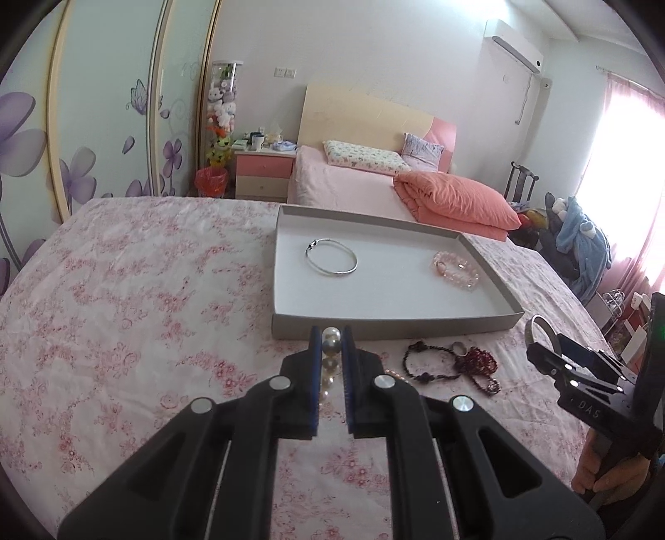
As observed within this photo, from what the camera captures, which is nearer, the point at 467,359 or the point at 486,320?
the point at 467,359

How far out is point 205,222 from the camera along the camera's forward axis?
351 mm

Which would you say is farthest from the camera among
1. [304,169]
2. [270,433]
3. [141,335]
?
[304,169]

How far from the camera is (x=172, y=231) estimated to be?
0.319m

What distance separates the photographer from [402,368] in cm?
22.6

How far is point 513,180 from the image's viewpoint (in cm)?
210.5

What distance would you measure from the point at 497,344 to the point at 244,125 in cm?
227.9

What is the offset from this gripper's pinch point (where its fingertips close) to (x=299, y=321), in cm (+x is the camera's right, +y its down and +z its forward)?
(-2.6, 0.7, 7.9)

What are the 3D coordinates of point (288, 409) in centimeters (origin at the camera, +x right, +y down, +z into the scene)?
(-1.3, 4.1, 6.6)

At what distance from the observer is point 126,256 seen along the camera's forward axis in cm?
25.6

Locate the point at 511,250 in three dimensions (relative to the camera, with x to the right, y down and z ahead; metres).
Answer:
(0.458, -0.052, 0.532)

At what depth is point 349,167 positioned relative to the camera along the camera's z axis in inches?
68.47

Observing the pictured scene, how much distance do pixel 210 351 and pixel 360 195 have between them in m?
1.305

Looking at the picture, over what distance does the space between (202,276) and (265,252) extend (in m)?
0.090

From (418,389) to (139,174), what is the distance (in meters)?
1.546

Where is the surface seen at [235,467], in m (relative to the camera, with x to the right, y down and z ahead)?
(-0.021, 0.043, 0.041)

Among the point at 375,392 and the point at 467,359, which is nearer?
the point at 375,392

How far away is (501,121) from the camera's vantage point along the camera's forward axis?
2.028 m

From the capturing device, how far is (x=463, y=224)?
1239mm

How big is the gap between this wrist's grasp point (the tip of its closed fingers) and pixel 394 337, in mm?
136

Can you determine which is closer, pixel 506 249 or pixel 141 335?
pixel 141 335

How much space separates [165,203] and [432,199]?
3.733ft

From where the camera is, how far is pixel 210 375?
7.11 inches

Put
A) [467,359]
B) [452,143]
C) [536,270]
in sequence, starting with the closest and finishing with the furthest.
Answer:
[467,359], [536,270], [452,143]

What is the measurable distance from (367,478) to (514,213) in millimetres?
1622

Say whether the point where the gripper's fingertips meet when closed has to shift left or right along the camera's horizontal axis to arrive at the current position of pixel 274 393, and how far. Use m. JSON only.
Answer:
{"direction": "left", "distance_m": 0.017}

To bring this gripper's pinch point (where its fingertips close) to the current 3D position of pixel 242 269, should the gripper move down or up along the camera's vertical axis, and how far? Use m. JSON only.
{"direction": "up", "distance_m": 0.037}
